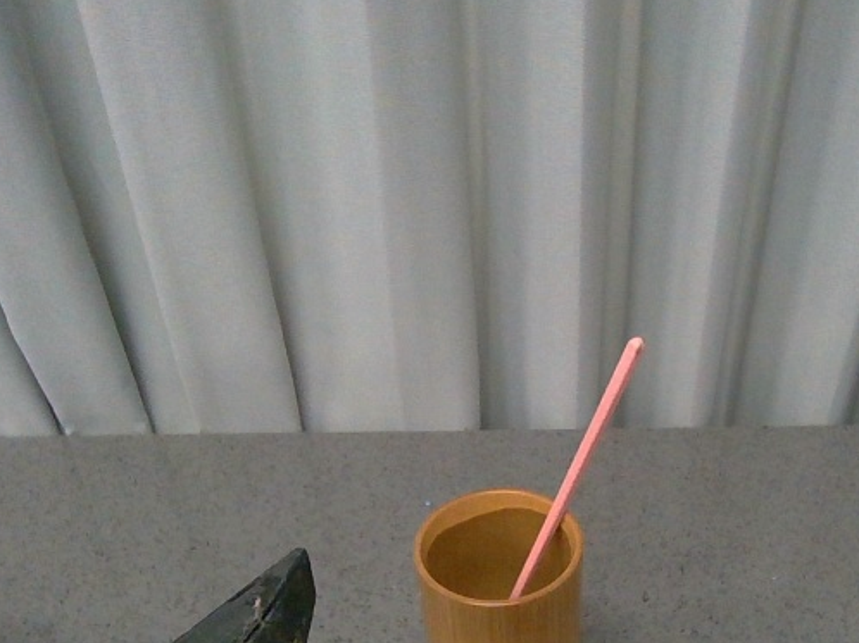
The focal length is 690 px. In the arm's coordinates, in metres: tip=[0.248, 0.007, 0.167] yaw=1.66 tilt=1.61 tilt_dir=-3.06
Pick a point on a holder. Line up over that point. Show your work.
Holder: at (502, 635)
Going straight down, the gripper lands: below the picture
Error right in the picture ≈ -0.024 m
Error up in the picture ≈ 0.148 m
Picture right, in the arm's axes = (cos(yaw), sin(yaw)) = (cos(1.66), sin(1.66)) = (-0.089, 0.996)
Picture up, in the arm's axes = (-sin(yaw), cos(yaw)) = (-0.996, -0.089)
Move = error right × picture right + error up × picture up = -0.024 × (-0.089, 0.996) + 0.148 × (-0.996, -0.089) = (-0.145, -0.037) m
Goal = tip + move = (0.248, 0.007) + (-0.145, -0.037) = (0.103, -0.030) m
Length of the move = √((-0.145)² + (-0.037)²) = 0.150 m
Lined up before moving (within 0.02 m)? 0.150 ≥ 0.02, so no
